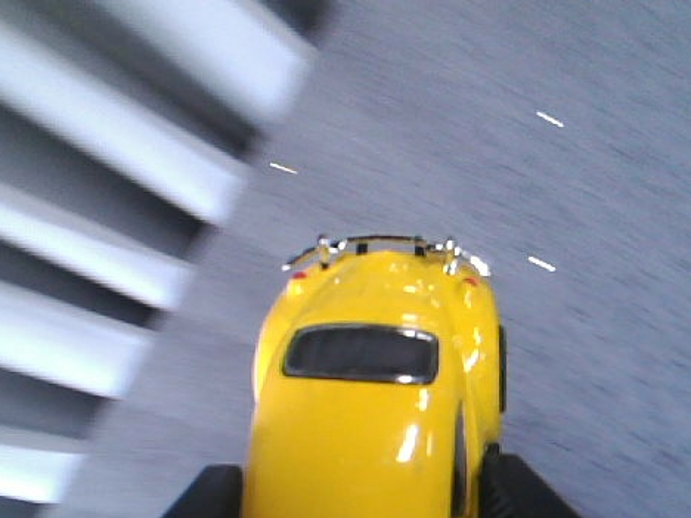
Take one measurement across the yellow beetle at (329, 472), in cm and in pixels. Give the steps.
Actual size ≈ 3.5 cm
Edge pixels: (247, 469), (477, 478)
Size in the image = √((477 − 247)² + (478 − 469)²) = 230 px
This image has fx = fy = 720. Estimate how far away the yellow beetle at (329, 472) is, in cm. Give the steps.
Distance from the camera = focal length × actual size ÷ size in the image = 720 × 3.5 ÷ 230 = 11.0 cm
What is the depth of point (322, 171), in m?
0.462
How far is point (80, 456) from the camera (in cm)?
54.3
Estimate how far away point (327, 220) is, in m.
0.450
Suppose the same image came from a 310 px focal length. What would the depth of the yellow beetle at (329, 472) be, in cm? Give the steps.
Distance from the camera = focal length × actual size ÷ size in the image = 310 × 3.5 ÷ 230 = 4.7 cm
